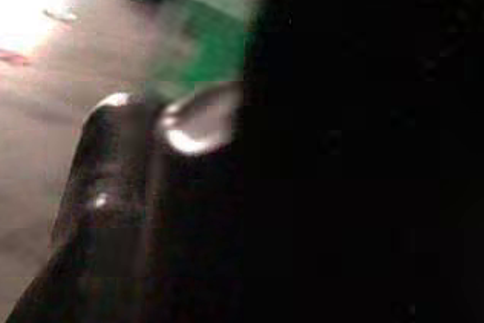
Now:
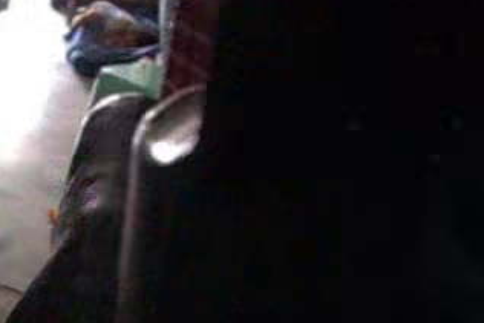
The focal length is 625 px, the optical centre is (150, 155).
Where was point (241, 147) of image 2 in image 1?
moved
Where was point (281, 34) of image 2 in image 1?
out of view
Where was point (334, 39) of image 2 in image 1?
out of view
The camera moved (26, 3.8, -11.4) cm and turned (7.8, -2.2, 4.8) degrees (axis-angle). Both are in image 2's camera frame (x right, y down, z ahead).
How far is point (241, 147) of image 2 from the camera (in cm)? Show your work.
Match in image 1: it moved, so can't triangulate
Depth by eye ≈ 5.7 cm
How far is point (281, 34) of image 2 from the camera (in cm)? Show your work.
Match in image 1: out of view, so can't triangulate
Depth by eye ≈ 5.7 cm
